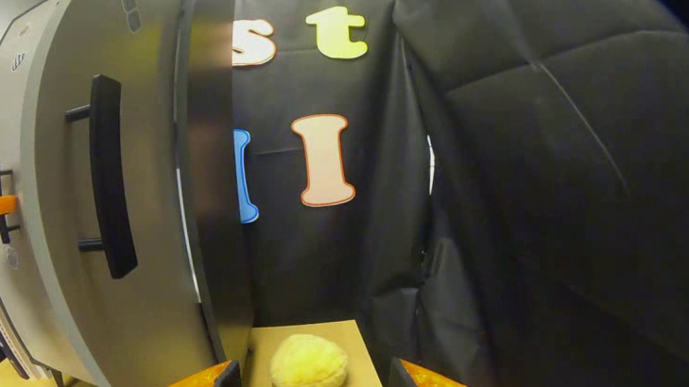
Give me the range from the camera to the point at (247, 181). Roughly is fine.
That's 34in.
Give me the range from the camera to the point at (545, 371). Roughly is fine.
That's 16in.
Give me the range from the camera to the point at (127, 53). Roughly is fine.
That's 8in.
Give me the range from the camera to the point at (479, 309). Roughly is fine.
That's 29in.
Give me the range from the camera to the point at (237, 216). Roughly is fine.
That's 25in.
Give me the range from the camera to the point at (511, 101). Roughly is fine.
That's 19in.
